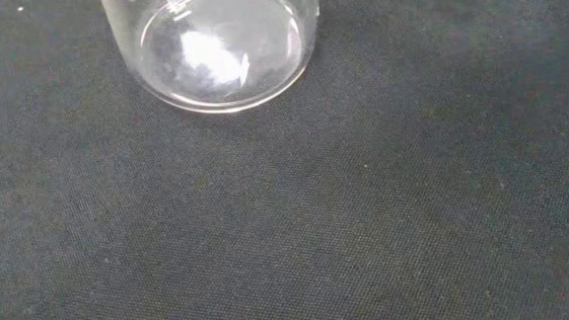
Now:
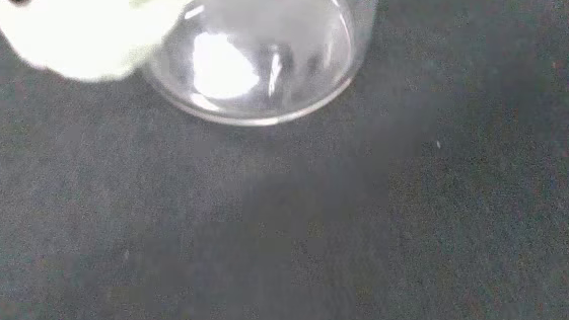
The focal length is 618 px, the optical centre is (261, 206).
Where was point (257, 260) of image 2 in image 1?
[216, 265]
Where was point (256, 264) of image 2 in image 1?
[215, 268]
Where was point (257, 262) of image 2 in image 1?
[216, 267]
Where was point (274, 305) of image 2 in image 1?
[229, 302]
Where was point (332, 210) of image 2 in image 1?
[280, 221]
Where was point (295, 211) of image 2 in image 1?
[249, 223]
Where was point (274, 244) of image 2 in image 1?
[231, 251]
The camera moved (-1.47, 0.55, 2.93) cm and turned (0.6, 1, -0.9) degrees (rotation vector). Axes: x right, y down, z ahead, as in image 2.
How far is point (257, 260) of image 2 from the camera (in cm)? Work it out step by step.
Same point in image 1: (216, 265)
Lens distortion: small
Corrected for the turn = (216, 265) rotated by (-0.6, -1, 0.9) degrees = (204, 271)
Shift in x = 204 - 257 = -53 px
Pixels from centre = 204 - 261 = -57 px
Depth = (focal length * move right - pixels from centre * move ahead) / shift = (618 * (-1.47) - (-57) * 2.93) / (-53) = (-908.46 - (-167.01)) / (-53) = -741.45 / (-53) = 14.0 cm
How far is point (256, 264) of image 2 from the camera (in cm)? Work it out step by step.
Same point in image 1: (215, 268)
Lens distortion: small
Corrected for the turn = (215, 268) rotated by (-0.6, -1, 0.9) degrees = (203, 274)
Shift in x = 203 - 256 = -53 px
Pixels from centre = 203 - 261 = -58 px
Depth = (focal length * move right - pixels from centre * move ahead) / shift = (618 * (-1.47) - (-58) * 2.93) / (-53) = (-908.46 - (-169.94)) / (-53) = -738.52 / (-53) = 13.9 cm
